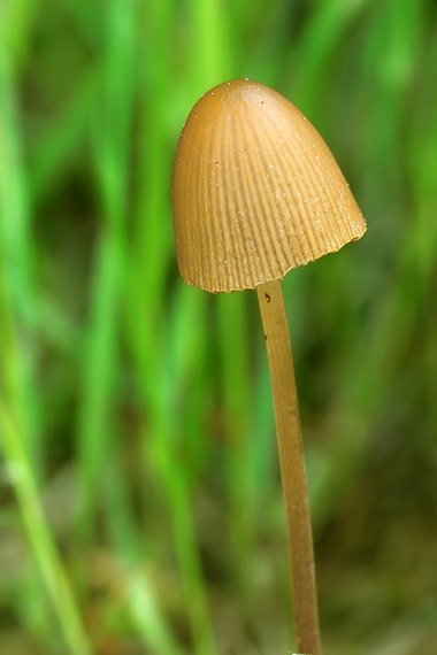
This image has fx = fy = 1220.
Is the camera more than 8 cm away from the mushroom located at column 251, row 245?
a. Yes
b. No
a
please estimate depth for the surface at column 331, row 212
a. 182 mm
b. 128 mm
b
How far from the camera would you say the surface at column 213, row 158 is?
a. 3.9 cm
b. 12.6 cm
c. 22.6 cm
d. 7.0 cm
b
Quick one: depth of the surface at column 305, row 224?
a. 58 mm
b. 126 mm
b
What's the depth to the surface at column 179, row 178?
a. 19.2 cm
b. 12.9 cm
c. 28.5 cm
b
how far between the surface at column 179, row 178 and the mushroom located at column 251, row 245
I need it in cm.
1.1 cm
